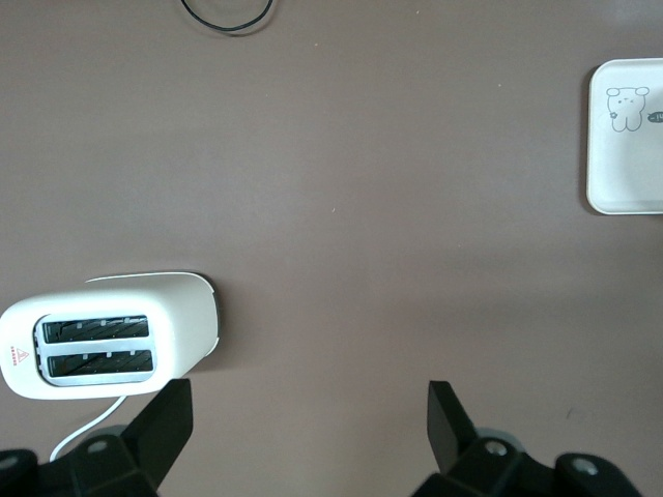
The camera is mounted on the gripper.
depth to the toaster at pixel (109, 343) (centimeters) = 48.3
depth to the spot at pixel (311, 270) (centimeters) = 61.3
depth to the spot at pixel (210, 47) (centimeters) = 59.5
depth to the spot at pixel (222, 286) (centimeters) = 61.8
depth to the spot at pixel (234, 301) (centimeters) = 62.0
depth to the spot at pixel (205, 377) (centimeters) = 62.9
